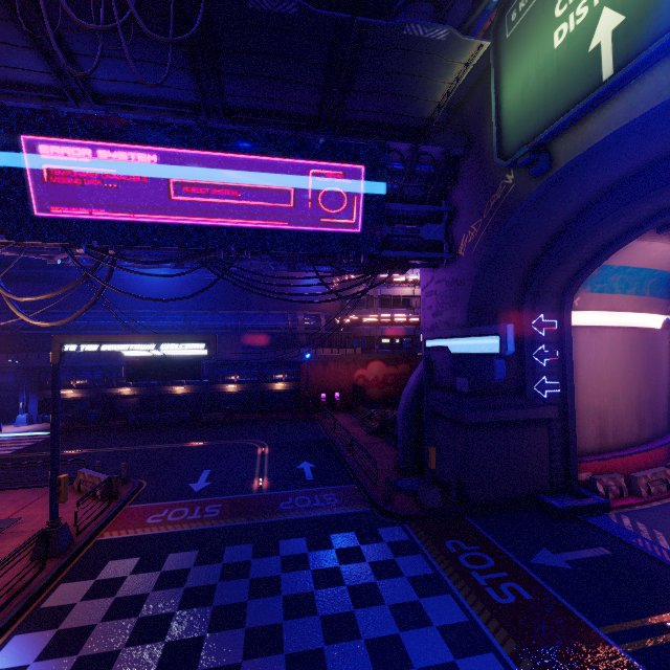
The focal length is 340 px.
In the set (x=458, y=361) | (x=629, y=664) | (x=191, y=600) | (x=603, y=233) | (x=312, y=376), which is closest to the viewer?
(x=629, y=664)

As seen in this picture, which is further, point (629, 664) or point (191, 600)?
point (191, 600)

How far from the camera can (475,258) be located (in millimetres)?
14125

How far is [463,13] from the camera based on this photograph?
1659 cm

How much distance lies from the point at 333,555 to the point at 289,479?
6.86 m

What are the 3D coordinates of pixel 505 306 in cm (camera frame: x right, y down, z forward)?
(765, -129, 1506)

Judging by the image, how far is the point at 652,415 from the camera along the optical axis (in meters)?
18.9

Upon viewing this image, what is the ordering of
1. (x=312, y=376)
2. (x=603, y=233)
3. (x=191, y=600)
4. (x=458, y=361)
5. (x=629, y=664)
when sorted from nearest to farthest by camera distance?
1. (x=629, y=664)
2. (x=191, y=600)
3. (x=458, y=361)
4. (x=603, y=233)
5. (x=312, y=376)

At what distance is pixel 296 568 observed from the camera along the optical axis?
1043 centimetres

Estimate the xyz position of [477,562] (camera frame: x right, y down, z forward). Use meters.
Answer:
(4.52, 7.20, 10.59)

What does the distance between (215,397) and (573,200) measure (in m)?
33.4

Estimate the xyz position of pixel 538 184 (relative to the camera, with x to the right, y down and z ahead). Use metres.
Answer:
(6.56, -4.84, 10.79)

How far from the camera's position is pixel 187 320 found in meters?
33.2

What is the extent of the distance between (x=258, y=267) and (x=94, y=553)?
30917 mm

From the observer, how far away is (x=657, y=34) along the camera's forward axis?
22.6 feet

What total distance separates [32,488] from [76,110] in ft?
56.3

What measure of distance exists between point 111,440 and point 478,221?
96.0 ft

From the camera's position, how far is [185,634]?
8070 millimetres

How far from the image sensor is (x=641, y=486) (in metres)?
14.7

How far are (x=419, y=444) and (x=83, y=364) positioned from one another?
92.4ft

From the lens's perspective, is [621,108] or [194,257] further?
[194,257]

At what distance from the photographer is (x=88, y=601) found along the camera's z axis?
30.2 feet

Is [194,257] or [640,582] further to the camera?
[194,257]
